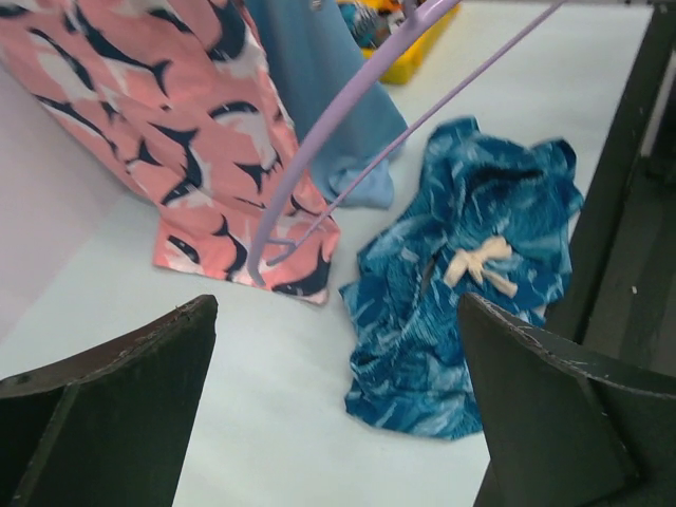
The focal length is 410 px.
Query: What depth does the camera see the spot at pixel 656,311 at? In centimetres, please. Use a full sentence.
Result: Along the camera's viewing axis, the spot at pixel 656,311 is 41.9 centimetres out.
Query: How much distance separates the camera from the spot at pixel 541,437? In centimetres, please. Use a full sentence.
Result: The spot at pixel 541,437 lies at roughly 8.9 centimetres from the camera.
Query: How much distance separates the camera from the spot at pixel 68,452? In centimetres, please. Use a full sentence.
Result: The depth of the spot at pixel 68,452 is 7.0 centimetres.
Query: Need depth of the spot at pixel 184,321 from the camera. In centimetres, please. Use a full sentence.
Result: The range from the camera to the spot at pixel 184,321 is 12.1 centimetres.
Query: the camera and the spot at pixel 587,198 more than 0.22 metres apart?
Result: yes
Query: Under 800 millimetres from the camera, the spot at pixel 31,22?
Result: yes
